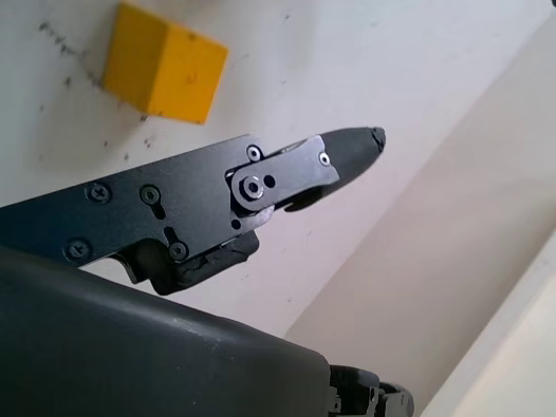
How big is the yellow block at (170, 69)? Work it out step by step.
Actual span ≈ 6.4 cm
Endpoints: (108, 49), (217, 85)
Span in the image = √((217 - 108)² + (85 - 49)²) = 115 px
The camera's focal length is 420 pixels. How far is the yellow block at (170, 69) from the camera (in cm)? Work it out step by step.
Distance from the camera = focal length × actual span / span in the image = 420 × 6.4 / 115 = 23.4 cm
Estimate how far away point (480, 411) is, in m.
0.80
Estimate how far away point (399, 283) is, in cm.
92.1
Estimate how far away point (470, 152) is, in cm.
96.0
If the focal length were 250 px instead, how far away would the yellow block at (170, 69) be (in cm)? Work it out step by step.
Distance from the camera = focal length × actual span / span in the image = 250 × 6.4 / 115 = 13.9 cm
